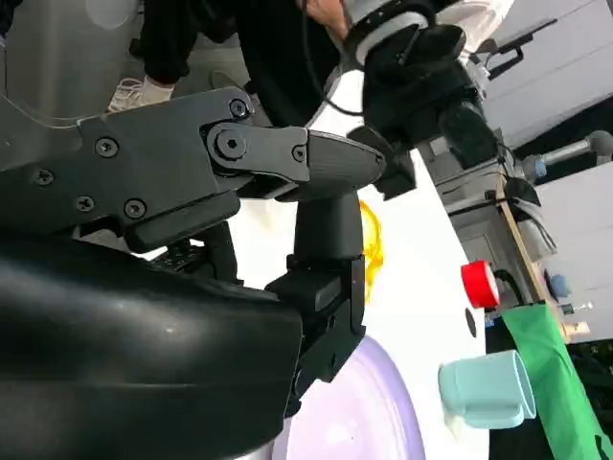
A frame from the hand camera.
Operator: Distance of the spot at pixel 439,69 from the lens? (in cm)
Robot: 27.8 cm
